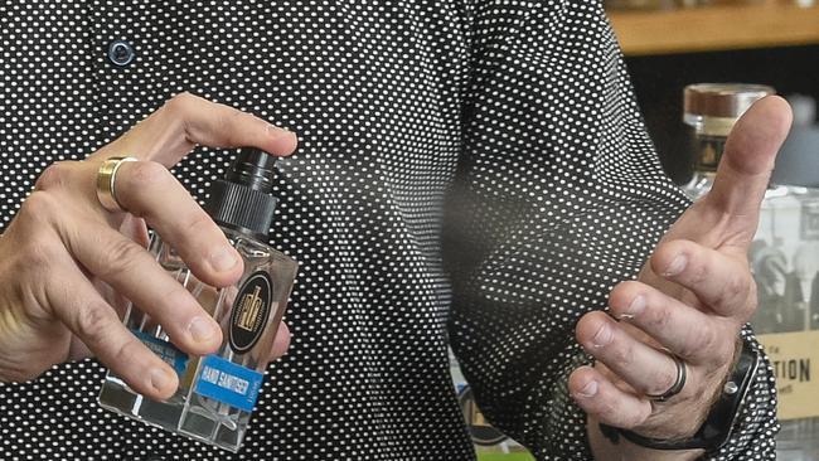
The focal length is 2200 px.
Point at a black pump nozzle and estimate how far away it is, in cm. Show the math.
Pixel: (246, 194)
Endpoints: (237, 229), (256, 149)
Size in the image = √((256 - 237)² + (229 - 149)²) = 82 px
Physical size ≈ 3.5 cm
Depth = focal length × physical size / size in the image = 2200 × 3.5 / 82 = 93.9 cm
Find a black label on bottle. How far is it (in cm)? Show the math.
Pixel: (251, 313)
Endpoints: (238, 353), (262, 272)
Size in the image = √((262 - 238)² + (353 - 272)²) = 84 px
Physical size ≈ 3.6 cm
Depth = focal length × physical size / size in the image = 2200 × 3.6 / 84 = 94.3 cm
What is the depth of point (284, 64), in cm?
113.5
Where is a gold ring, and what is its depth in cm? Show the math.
Pixel: (110, 183)
Endpoints: (107, 209), (112, 158)
Size in the image = √((112 - 107)² + (209 - 158)²) = 51 px
Physical size ≈ 2.2 cm
Depth = focal length × physical size / size in the image = 2200 × 2.2 / 51 = 94.9 cm
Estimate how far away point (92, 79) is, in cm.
111.6
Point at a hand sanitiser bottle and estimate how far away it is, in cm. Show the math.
Pixel: (231, 307)
Endpoints: (183, 433), (269, 156)
Size in the image = √((269 - 183)² + (433 - 156)²) = 290 px
Physical size ≈ 12.3 cm
Depth = focal length × physical size / size in the image = 2200 × 12.3 / 290 = 93.3 cm
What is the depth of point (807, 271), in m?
1.328
